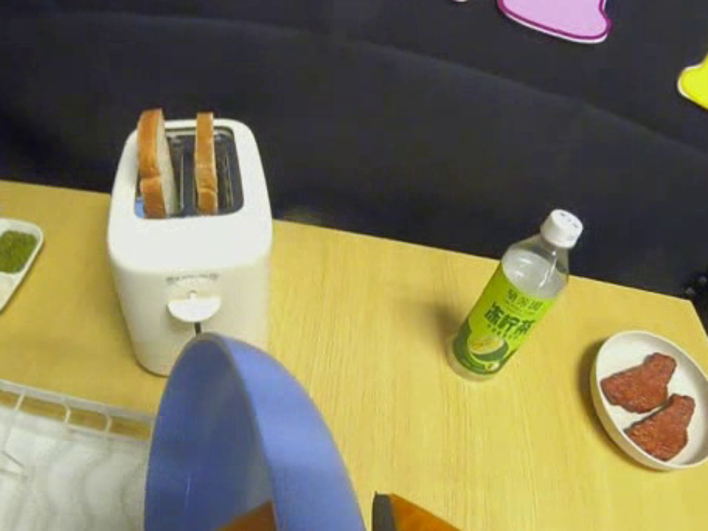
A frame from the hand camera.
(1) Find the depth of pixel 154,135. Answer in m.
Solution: 0.343 m.
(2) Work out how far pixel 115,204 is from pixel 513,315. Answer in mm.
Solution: 330 mm.
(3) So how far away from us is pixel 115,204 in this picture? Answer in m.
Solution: 0.343 m.
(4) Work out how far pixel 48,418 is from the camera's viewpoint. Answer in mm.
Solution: 343 mm.
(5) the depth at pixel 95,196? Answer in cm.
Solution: 57.3 cm.
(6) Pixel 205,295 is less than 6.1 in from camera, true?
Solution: No.
